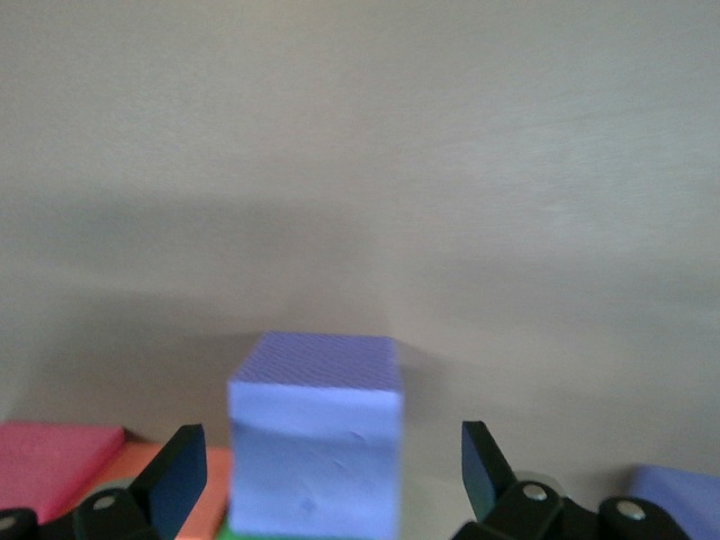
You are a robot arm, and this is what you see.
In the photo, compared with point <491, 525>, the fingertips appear higher.
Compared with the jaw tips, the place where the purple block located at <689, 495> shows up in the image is lower.
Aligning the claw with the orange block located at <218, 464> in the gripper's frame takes 0.059m to the left and 0.040m down.
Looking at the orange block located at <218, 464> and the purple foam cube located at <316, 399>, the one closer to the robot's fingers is the purple foam cube.
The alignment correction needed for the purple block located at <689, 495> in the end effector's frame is 0.162m to the right and 0.047m down.
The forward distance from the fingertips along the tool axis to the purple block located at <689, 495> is 0.029m.
